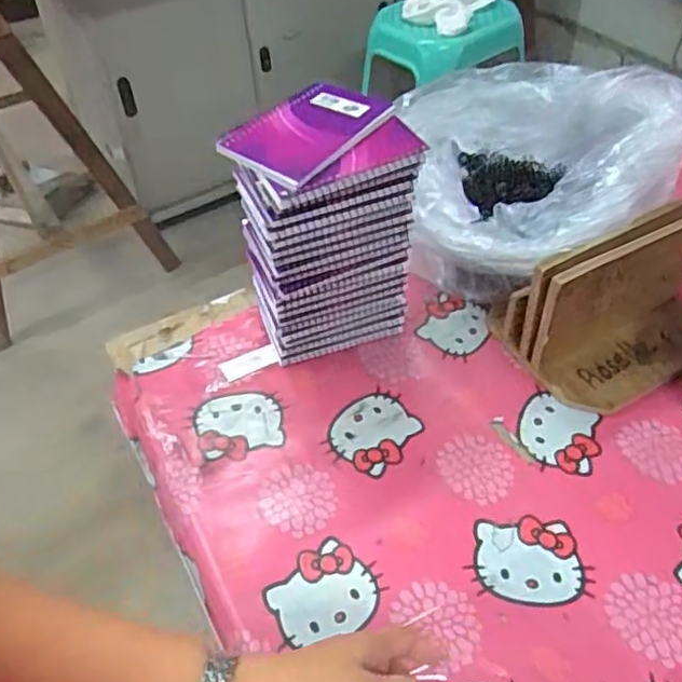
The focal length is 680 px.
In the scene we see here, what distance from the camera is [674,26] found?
1.834 metres

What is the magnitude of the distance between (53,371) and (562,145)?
4.346ft

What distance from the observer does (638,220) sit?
603 mm

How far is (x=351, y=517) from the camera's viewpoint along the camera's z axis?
1.845ft

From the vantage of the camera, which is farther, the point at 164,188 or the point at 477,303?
the point at 164,188

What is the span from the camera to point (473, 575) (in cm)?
52.6

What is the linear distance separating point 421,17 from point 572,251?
3.536 ft

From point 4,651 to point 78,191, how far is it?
1.918 m

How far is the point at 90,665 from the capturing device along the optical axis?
34.4cm

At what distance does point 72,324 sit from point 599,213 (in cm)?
147.8

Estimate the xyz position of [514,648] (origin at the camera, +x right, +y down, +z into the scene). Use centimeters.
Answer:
(12.5, 22.1, 49.0)

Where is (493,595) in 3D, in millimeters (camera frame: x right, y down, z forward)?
(116, 193, 516)

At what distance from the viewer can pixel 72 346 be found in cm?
169.7

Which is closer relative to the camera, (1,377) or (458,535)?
(458,535)

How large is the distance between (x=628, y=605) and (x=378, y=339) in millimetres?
326

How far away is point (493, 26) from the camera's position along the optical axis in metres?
1.462

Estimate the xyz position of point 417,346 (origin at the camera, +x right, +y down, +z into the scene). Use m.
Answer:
(0.077, 0.006, 0.684)

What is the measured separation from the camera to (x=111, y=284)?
70.76 inches

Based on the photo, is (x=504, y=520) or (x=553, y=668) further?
(x=504, y=520)

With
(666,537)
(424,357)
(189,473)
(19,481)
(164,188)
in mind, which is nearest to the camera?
(666,537)

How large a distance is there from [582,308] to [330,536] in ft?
0.968

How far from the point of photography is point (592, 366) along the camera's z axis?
0.640 metres

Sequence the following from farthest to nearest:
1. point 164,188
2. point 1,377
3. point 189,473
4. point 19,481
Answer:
1. point 164,188
2. point 1,377
3. point 19,481
4. point 189,473
